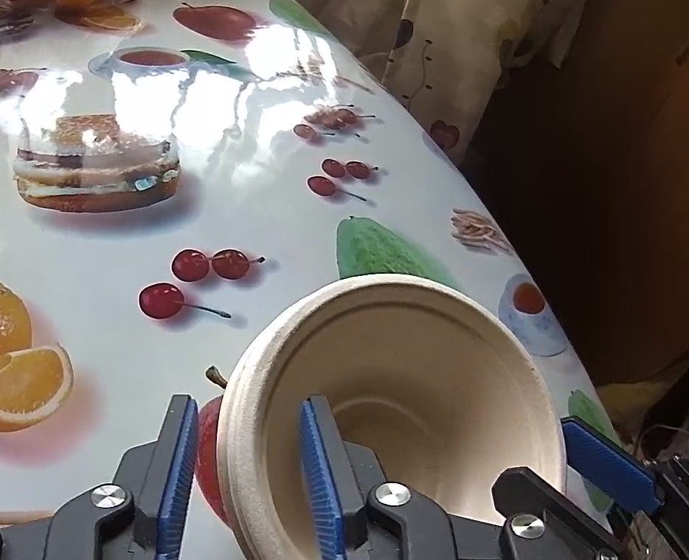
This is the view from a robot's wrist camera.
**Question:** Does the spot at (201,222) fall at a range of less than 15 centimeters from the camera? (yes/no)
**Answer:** No

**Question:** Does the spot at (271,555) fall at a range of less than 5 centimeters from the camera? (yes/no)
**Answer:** No

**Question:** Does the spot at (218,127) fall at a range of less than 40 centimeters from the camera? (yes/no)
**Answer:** Yes

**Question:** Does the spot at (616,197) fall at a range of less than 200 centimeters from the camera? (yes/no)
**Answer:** Yes

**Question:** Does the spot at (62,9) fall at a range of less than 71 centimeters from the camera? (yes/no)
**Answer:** Yes

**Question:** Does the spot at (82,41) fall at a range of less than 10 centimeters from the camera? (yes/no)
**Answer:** No

